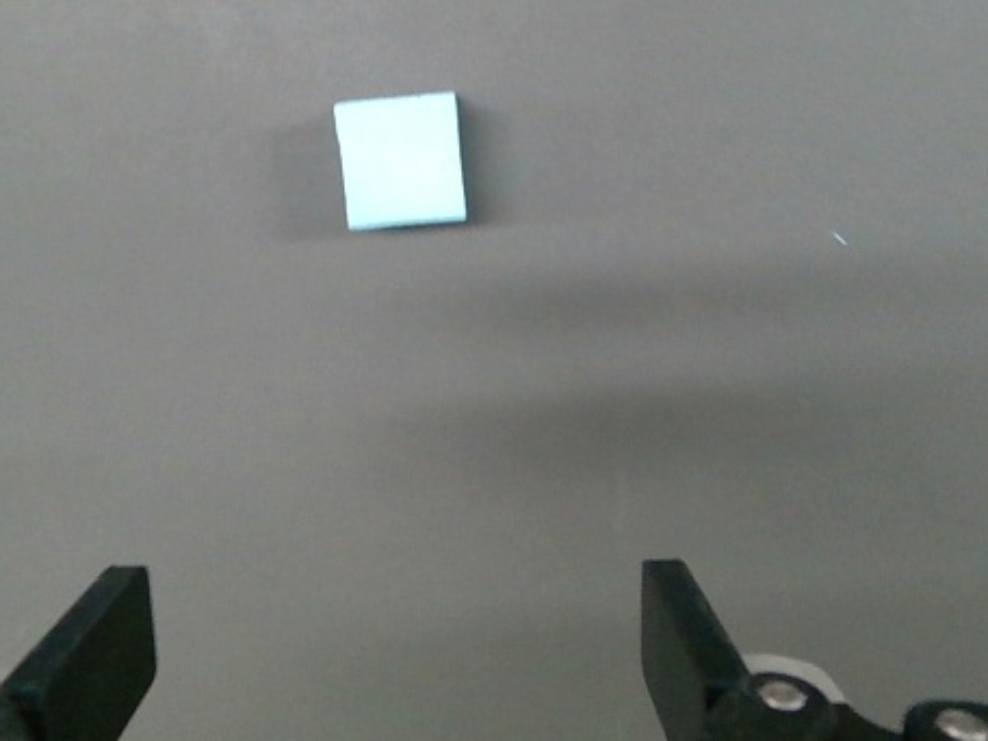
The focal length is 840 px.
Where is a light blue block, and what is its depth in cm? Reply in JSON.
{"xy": [399, 144], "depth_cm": 40.3}
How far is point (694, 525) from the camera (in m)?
0.510
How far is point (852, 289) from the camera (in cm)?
47.9
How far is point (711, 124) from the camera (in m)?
0.458
